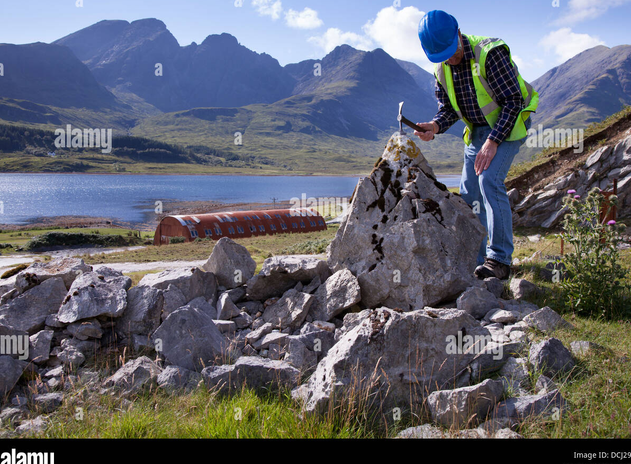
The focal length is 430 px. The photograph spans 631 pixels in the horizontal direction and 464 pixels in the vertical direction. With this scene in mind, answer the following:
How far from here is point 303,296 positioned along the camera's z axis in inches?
258

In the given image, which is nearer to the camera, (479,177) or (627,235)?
(479,177)

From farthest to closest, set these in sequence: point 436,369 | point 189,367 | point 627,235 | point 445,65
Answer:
1. point 627,235
2. point 445,65
3. point 189,367
4. point 436,369

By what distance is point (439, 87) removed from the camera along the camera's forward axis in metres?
7.20

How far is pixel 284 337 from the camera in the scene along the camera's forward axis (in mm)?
5977

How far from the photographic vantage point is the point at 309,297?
6449mm

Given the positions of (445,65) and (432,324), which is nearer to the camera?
(432,324)

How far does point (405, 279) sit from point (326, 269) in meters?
1.53

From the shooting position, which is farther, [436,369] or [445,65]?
[445,65]

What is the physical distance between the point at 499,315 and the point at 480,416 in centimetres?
192

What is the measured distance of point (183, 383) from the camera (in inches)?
201

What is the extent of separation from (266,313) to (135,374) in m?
2.19

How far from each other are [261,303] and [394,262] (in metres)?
2.43

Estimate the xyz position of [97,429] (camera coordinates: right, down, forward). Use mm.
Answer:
(-1941, 1759, 3795)

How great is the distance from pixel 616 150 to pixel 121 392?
18.2m

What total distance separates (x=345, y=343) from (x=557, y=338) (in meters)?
2.40

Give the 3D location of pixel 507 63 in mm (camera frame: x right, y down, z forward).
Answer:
(2736, -2395, 6037)

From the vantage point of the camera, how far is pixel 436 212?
22.1 feet

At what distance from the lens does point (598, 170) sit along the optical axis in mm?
16169

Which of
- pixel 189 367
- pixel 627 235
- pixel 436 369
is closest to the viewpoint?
pixel 436 369

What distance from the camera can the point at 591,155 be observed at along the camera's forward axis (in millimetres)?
16685

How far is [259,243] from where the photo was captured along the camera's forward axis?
3088cm

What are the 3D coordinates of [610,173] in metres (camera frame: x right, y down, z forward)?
(10.89, -2.15, 15.64)
